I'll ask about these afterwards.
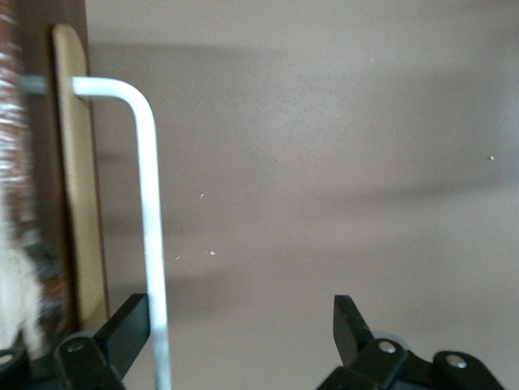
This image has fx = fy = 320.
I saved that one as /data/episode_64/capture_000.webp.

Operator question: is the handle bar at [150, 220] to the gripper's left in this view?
yes
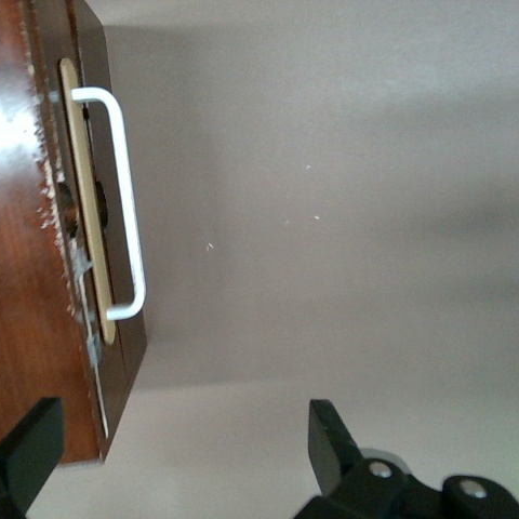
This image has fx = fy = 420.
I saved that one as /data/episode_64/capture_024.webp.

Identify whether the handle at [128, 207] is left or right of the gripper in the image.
left
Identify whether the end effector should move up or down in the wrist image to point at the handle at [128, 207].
up
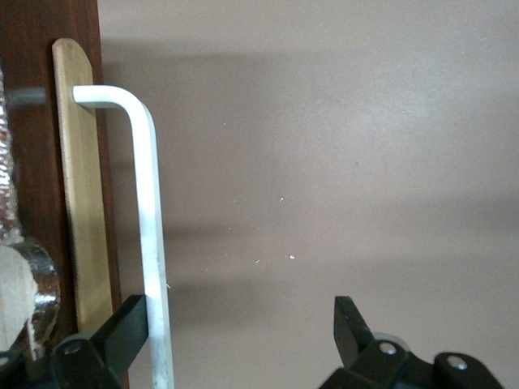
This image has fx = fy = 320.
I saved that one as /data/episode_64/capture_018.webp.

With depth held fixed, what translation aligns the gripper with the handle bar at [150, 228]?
left: 0.039 meters; up: 0.051 meters
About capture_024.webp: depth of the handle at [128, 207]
about 0.304 meters
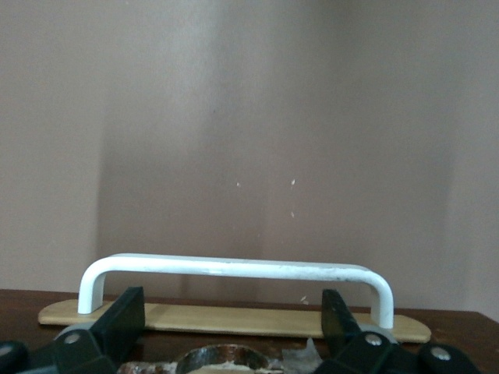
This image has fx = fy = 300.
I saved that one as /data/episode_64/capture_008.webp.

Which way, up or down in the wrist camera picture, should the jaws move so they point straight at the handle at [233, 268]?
up
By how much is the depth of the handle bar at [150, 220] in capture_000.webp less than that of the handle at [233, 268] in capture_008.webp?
0.023 meters
